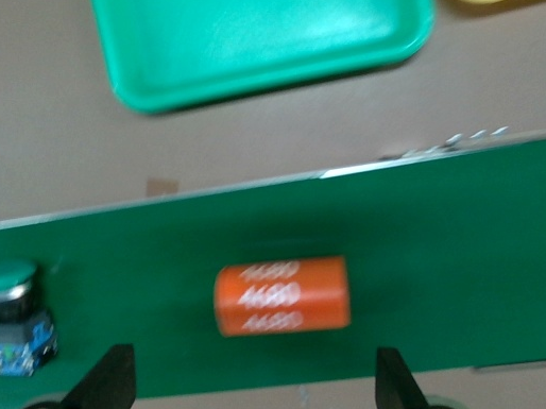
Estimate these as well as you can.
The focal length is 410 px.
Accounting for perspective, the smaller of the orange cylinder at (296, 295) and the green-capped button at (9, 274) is the green-capped button.
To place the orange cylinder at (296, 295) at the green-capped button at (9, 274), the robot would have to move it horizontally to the left in the image.
